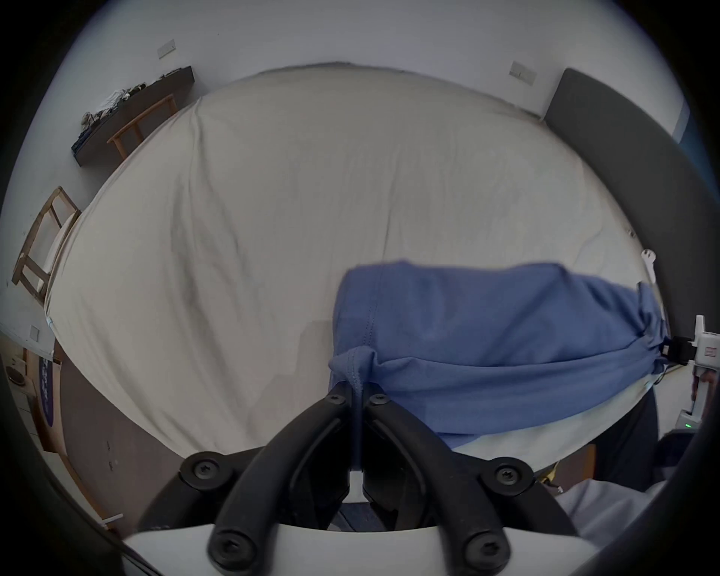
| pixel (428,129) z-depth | 0.27 m |
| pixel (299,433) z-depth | 0.06 m |
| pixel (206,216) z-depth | 0.20 m |
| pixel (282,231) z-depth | 0.20 m |
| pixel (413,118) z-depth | 0.29 m |
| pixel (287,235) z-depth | 0.20 m |
